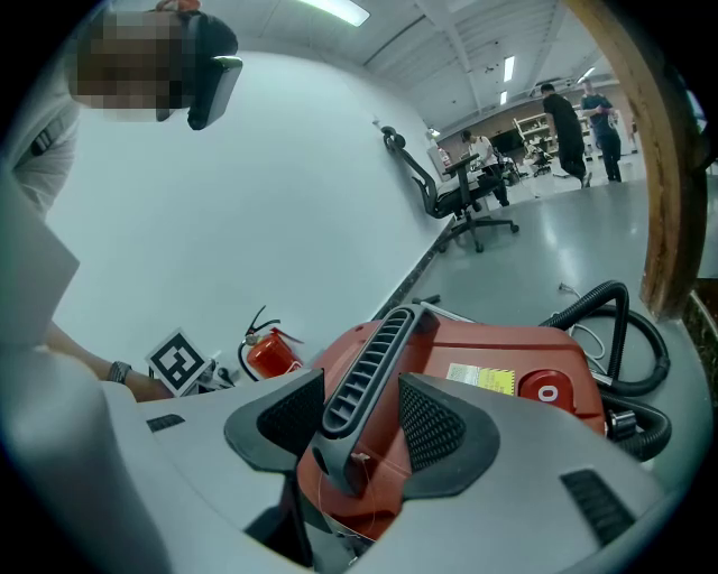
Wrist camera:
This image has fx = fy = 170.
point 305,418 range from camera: 83 mm
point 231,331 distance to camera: 474 mm
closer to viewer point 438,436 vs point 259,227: point 438,436
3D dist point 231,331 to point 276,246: 348 mm
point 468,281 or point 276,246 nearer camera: point 276,246
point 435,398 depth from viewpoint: 70 mm
